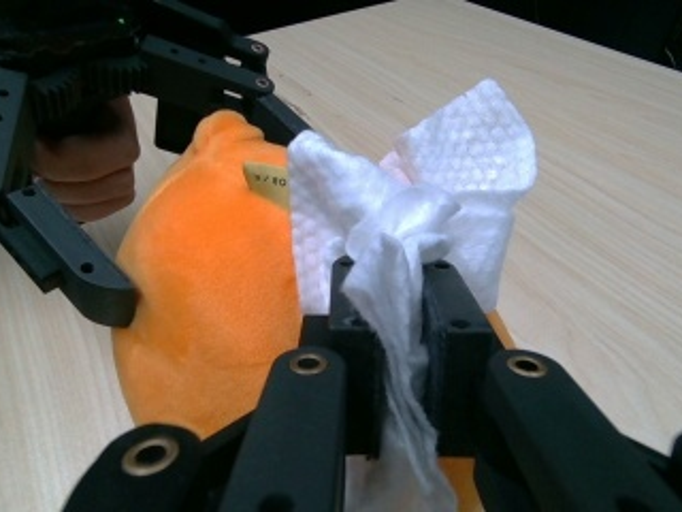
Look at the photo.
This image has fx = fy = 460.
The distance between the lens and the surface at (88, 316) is 12.7 cm.
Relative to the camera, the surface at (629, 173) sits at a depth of 32.0 cm.
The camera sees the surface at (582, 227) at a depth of 28.1 cm.
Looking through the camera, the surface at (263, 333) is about 10.4 cm away.
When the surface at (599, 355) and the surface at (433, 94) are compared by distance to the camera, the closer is the surface at (599, 355).
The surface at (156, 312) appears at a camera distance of 12.7 cm.
